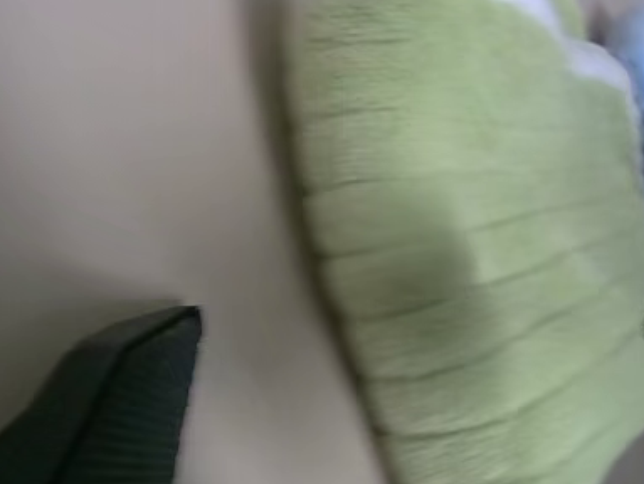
Locate the towel and estimate the distance from the camera (centimetres). It may not be in the frame, in which case answer "None".
=> 473,289, 12 centimetres
what depth is the spot at 503,296 at
(in centimetres) No need to be exact.
=> 13 centimetres
